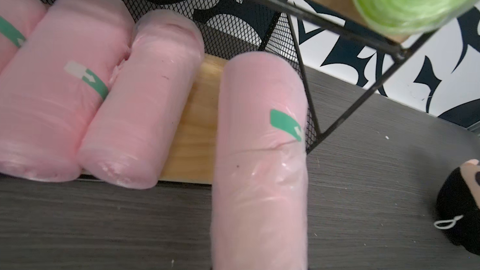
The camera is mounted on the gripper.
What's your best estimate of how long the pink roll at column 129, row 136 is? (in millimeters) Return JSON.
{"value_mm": 140}
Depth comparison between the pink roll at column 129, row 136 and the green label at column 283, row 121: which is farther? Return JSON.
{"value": "pink roll"}
